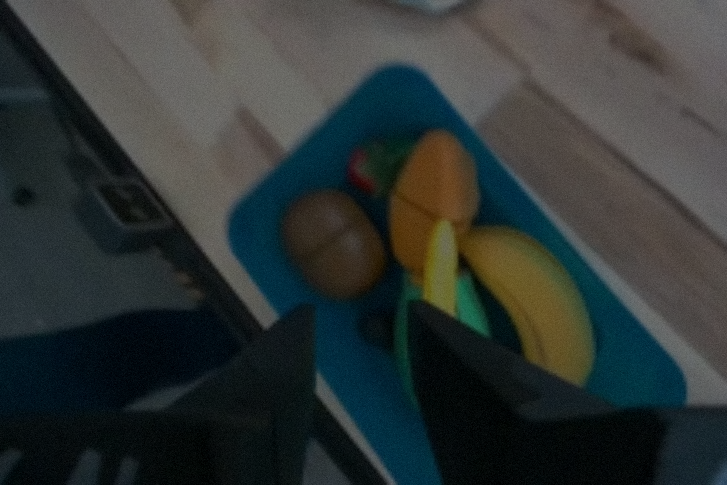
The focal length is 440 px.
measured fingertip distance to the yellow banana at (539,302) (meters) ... 0.139
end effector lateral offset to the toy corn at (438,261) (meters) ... 0.043 right
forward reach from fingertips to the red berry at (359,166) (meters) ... 0.133
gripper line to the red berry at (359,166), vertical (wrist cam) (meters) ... 0.011 up
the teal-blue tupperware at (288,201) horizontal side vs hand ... left
